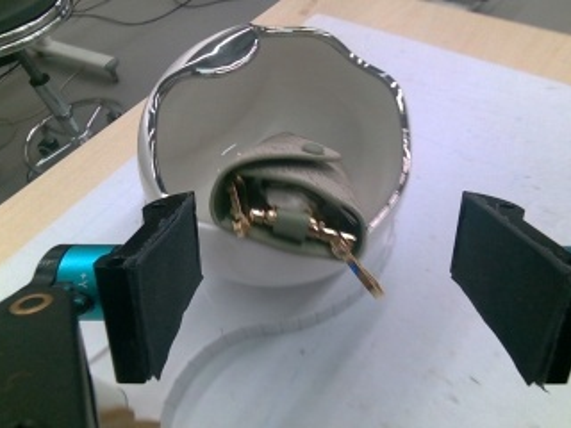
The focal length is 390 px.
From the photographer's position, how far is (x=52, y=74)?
4.949 feet

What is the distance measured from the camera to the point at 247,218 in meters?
0.14

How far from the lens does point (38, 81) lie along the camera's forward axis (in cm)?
94.8

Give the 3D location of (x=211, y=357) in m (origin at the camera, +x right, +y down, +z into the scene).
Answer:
(-0.040, 0.078, 0.210)

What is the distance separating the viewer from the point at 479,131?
0.30 metres

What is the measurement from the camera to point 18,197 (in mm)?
316

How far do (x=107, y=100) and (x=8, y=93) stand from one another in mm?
474

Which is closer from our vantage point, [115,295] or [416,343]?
[115,295]

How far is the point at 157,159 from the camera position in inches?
6.55

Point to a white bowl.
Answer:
(272,134)

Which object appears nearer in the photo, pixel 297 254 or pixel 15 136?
pixel 297 254

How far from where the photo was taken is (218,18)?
164.0 cm

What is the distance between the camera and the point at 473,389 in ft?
0.62

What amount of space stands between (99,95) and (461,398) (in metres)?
1.52

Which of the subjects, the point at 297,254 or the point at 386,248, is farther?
the point at 386,248

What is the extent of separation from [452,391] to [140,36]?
1.78 m

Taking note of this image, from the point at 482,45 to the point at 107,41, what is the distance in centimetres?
164.4

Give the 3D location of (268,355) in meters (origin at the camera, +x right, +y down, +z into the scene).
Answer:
(-0.009, 0.077, 0.209)

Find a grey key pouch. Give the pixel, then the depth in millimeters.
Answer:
[293, 202], 143 millimeters
